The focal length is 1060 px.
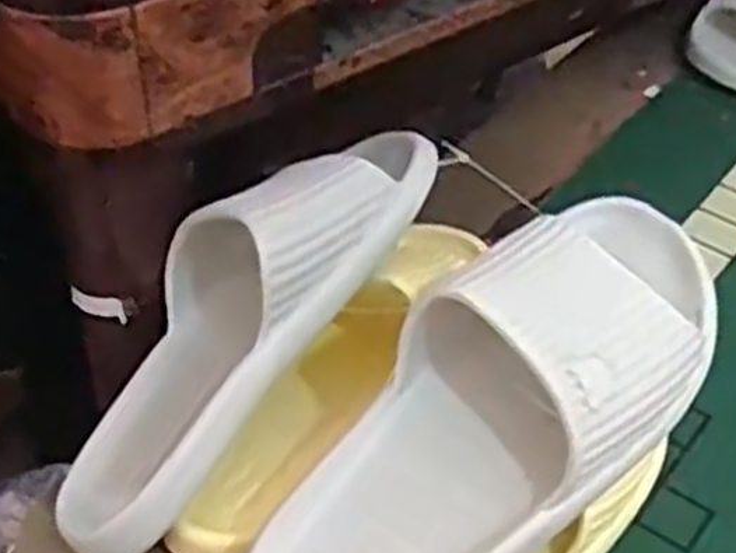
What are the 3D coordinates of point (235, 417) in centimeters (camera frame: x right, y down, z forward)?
(-6.0, 6.4, 48.2)

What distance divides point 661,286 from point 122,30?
26.3 cm

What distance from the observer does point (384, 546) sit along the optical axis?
43.5 cm

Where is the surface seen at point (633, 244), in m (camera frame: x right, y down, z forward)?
(0.122, -0.015, 0.489)

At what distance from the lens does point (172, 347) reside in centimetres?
55.3

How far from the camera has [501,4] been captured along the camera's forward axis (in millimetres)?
636

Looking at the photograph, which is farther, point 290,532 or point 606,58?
point 606,58

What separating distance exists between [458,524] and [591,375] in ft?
0.270

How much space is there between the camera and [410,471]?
1.463ft

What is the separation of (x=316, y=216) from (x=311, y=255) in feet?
0.066

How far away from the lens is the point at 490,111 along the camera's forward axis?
765mm

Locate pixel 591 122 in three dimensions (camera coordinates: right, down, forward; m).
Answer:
(0.163, -0.112, 0.783)

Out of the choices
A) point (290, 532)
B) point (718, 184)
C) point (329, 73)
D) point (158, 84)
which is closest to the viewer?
point (290, 532)

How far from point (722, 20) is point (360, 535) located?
577 mm

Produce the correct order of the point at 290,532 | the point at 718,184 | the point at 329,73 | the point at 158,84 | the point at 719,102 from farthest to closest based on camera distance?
1. the point at 719,102
2. the point at 718,184
3. the point at 329,73
4. the point at 158,84
5. the point at 290,532

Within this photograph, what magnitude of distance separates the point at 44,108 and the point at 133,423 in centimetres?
15.7

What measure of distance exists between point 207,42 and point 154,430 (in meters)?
0.187

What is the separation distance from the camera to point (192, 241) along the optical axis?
0.551 m

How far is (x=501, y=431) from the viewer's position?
456mm

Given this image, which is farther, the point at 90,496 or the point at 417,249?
the point at 417,249

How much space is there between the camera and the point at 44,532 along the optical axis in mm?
504

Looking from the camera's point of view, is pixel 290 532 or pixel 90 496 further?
pixel 90 496

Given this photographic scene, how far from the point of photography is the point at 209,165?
554 millimetres
